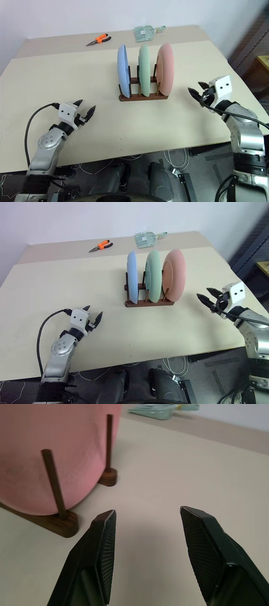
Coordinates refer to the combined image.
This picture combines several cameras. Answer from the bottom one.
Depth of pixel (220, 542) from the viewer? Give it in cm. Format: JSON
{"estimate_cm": 6.3}
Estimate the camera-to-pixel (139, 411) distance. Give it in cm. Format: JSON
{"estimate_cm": 49.6}
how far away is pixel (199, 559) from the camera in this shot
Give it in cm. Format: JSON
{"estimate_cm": 7.4}
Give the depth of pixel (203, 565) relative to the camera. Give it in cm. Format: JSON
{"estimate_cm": 7.0}
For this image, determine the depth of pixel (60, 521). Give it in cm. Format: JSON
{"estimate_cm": 17.5}
